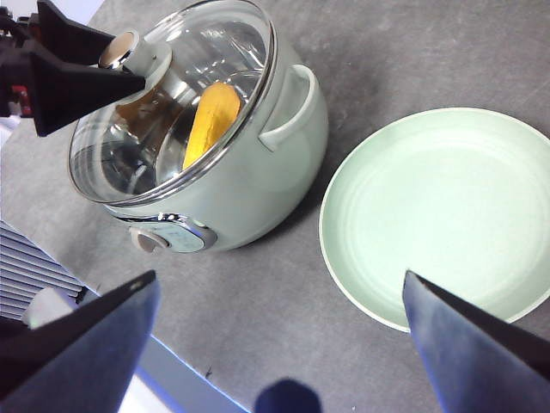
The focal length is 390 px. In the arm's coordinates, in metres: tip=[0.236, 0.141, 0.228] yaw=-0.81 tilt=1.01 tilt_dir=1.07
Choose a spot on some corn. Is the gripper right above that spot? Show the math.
Corn: pixel (213, 120)
Going straight down, the gripper lands at: (398, 379)
Offset right in the image ~ -0.138 m
Offset up in the image ~ 0.243 m
Image right, in the arm's axes = (cos(yaw), sin(yaw)) = (cos(-0.81), sin(-0.81)) = (0.689, -0.724)
Image up, in the arm's axes = (-sin(yaw), cos(yaw)) = (0.724, 0.689)
Move = offset right * image right + offset up * image up = -0.138 * (0.689, -0.724) + 0.243 * (0.724, 0.689) = (0.081, 0.267) m
New position = tip + move = (0.236, 0.141) + (0.081, 0.267) = (0.317, 0.408) m
Length of the move = sqrt(0.081**2 + 0.267**2) = 0.279 m
Lined up (within 0.02 m)? 0.279 >= 0.02, so no
